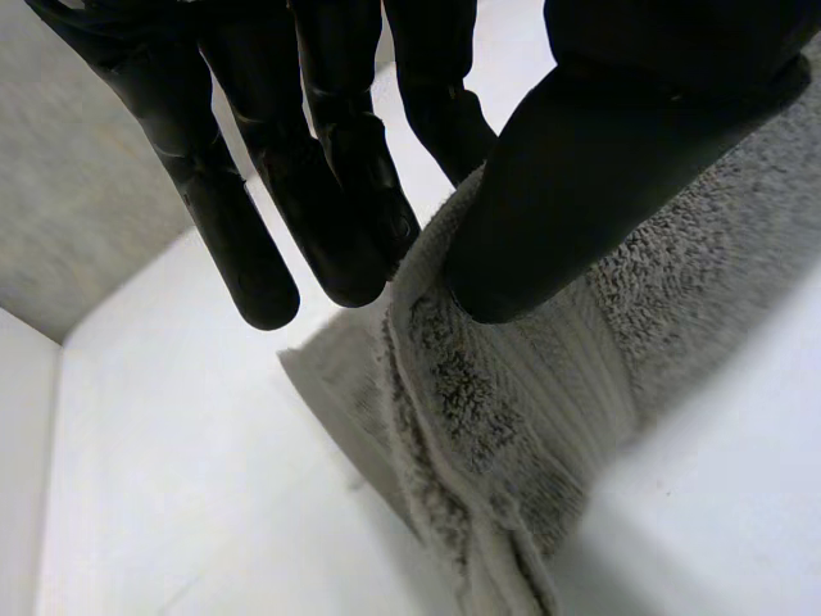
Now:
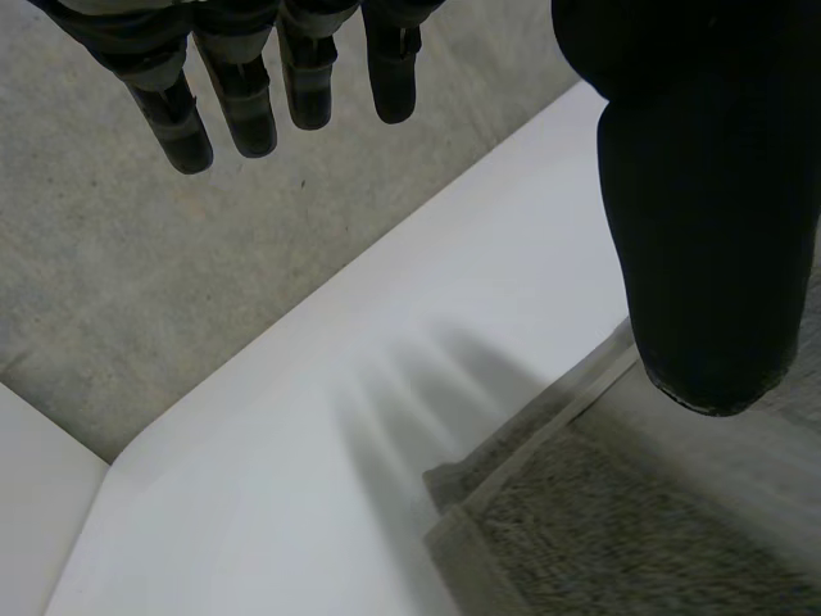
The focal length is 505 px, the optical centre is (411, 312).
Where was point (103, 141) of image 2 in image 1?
[27, 85]
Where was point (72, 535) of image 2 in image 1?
[53, 386]
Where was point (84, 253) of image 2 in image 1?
[21, 178]
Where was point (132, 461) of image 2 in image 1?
[85, 338]
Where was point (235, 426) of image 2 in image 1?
[170, 304]
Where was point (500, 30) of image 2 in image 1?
out of view
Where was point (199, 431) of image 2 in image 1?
[141, 311]
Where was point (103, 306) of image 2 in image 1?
[42, 220]
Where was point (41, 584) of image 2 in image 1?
[46, 410]
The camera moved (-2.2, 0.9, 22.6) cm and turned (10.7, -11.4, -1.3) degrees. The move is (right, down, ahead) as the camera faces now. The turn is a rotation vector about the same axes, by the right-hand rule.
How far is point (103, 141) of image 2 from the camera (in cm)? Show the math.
Same point in image 1: (27, 85)
Lens distortion: small
With the camera's turn undone = (27, 85) rotated by (-10.7, 11.4, 1.3) degrees = (186, 203)
Shift in x = 186 - 103 = 83 px
Pixels from centre = 186 - 411 = -225 px
Depth = (focal length * move right - pixels from centre * move ahead) / shift = (505 * (-2.2) - (-225) * 22.6) / 83 = (-1111 - (-5085)) / 83 = 3974 / 83 = 47.9 cm
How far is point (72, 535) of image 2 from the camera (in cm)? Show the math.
Same point in image 1: (53, 386)
Lens distortion: small
With the camera's turn undone = (53, 386) rotated by (-10.7, 11.4, 1.3) degrees = (174, 466)
Shift in x = 174 - 72 = 102 px
Pixels from centre = 174 - 411 = -237 px
Depth = (focal length * move right - pixels from centre * move ahead) / shift = (505 * (-2.2) - (-237) * 22.6) / 102 = (-1111 - (-5356.2)) / 102 = 4245.2 / 102 = 41.6 cm
